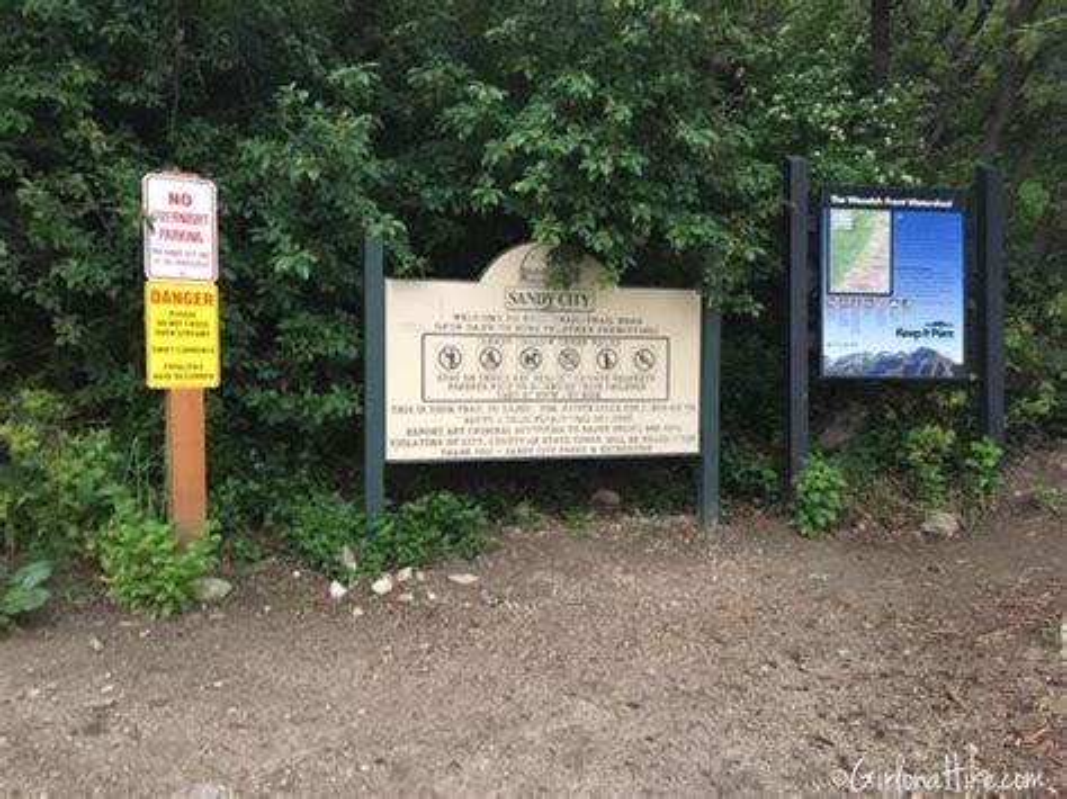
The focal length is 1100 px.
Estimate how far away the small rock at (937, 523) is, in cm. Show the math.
Endpoints: (920, 525), (960, 524)
Physical size ≈ 24.8 cm
Apparent size = √((960 − 920)² + (525 − 524)²) = 40 px
Distance = focal length × physical size / apparent size = 1100 × 24.8 / 40 = 682.0 cm
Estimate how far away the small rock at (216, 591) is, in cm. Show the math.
Endpoints: (195, 589), (232, 589)
Physical size ≈ 17.7 cm
Apparent size = 232 − 195 = 37 px
Distance = focal length × physical size / apparent size = 1100 × 17.7 / 37 = 526.2 cm
